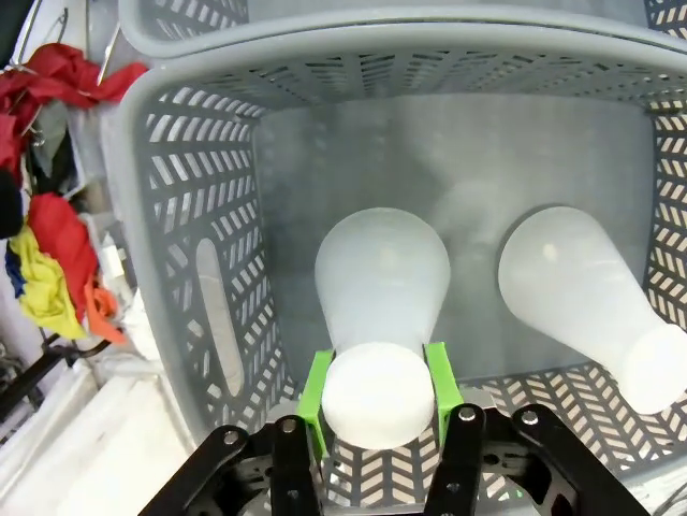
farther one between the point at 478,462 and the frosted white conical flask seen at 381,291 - the frosted white conical flask seen at 381,291
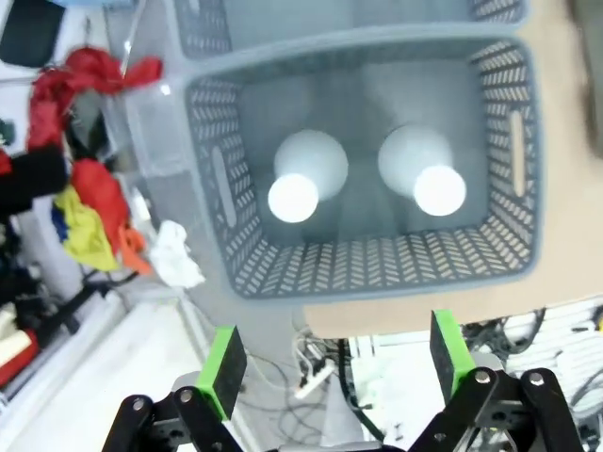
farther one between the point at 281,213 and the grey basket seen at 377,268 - the grey basket seen at 377,268
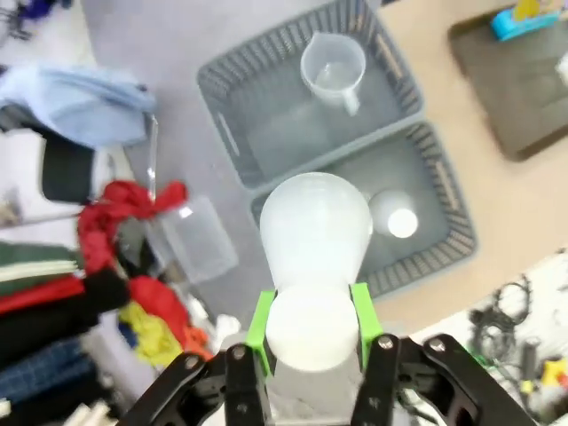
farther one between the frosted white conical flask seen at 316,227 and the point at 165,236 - the point at 165,236
